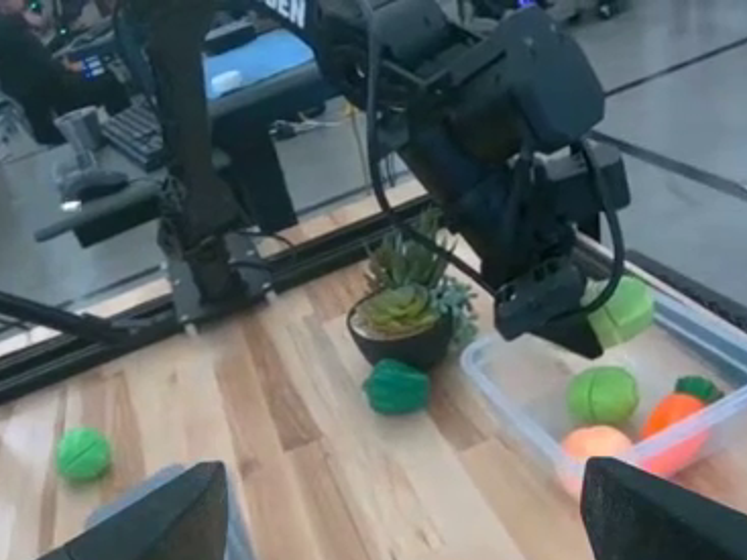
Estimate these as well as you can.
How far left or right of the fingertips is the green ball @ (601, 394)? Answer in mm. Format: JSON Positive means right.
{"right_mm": 182}
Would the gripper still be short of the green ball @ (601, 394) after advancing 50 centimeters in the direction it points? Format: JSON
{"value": false}
